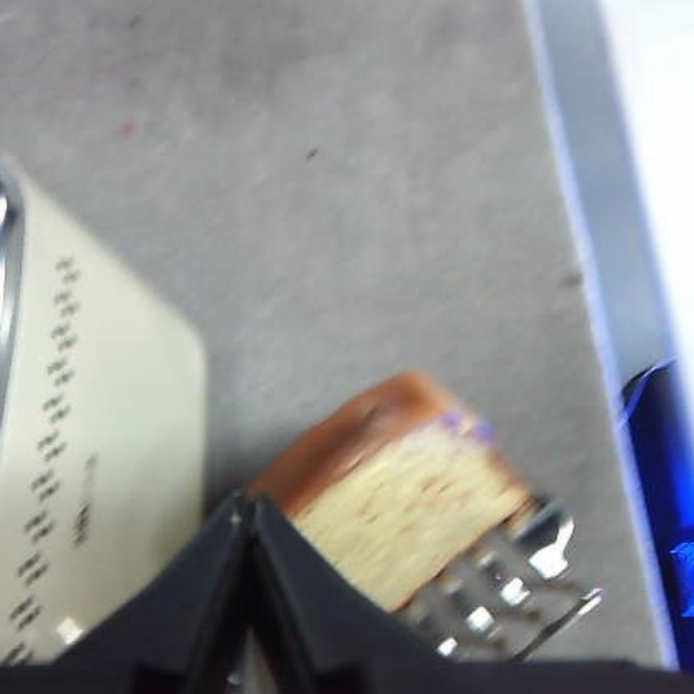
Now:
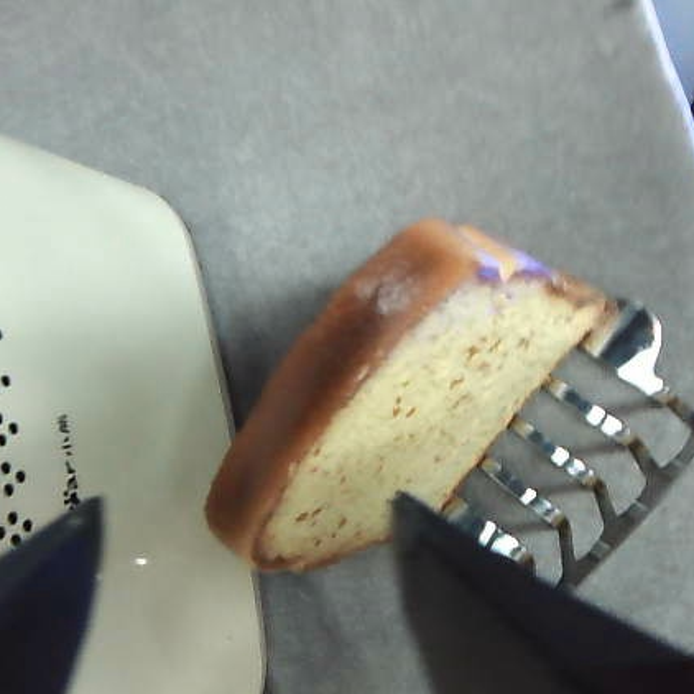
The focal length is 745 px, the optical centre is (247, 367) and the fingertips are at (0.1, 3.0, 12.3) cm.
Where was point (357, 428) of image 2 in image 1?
[335, 511]
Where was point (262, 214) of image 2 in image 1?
[266, 361]
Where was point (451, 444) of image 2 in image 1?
[390, 570]
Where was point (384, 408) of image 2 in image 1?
[356, 503]
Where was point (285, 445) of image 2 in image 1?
[285, 499]
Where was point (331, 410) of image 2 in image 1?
[324, 484]
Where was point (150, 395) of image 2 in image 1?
[154, 470]
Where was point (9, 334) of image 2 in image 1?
[72, 382]
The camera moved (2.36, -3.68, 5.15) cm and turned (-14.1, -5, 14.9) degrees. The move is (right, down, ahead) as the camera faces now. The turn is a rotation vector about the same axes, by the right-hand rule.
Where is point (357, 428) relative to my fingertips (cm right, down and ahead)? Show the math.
In image 1: (335, 511)
Lens distortion: small
With the camera's turn undone = (335, 511) rotated by (14.1, 5, -14.9) degrees = (410, 293)
Disparity in y = 293 − 428 = -135 px
Pixels from centre = 293 − 367 = -74 px
Depth = (focal length × move down − pixels from centre × move ahead) ÷ disparity = (745 × (-3.68) − (-74) × 5.15) ÷ (-135) = (-2741.6 − (-381.1)) ÷ (-135) = -2360.5 ÷ (-135) = 17.5 cm
Right of the camera = (x − centre x) × depth ÷ focal length = (357 − 247) × 17.5 ÷ 745 = 2.6 cm
Down from the camera = (y − centre y) × depth ÷ focal length = (428 − 367) × 17.5 ÷ 745 = 1.4 cm
Offset = (right, down, depth) − fingertips = (2.6, 1.4, 17.5) − (0.1, 3.0, 12.3) = (2.5, -1.6, 5.2) cm
Between the fingers? no
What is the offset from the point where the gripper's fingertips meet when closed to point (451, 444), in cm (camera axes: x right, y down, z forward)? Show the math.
In image 1: (390, 570)
Lens distortion: small
With the camera's turn undone = (390, 570) rotated by (14.1, 5, -14.9) degrees = (477, 335)
Disparity in y = 335 − 444 = -109 px
Pixels from centre = 335 − 367 = -32 px
Depth = (focal length × move down − pixels from centre × move ahead) ÷ disparity = (745 × (-3.68) − (-32) × 5.15) ÷ (-109) = (-2741.6 − (-164.8)) ÷ (-109) = -2576.8 ÷ (-109) = 23.6 cm
Right of the camera = (x − centre x) × depth ÷ focal length = (451 − 247) × 23.6 ÷ 745 = 6.5 cm
Down from the camera = (y − centre y) × depth ÷ focal length = (444 − 367) × 23.6 ÷ 745 = 2.4 cm
Offset = (right, down, depth) − fingertips = (6.5, 2.4, 23.6) − (0.1, 3.0, 12.3) = (6.4, -0.6, 11.3) cm
Between the fingers? no
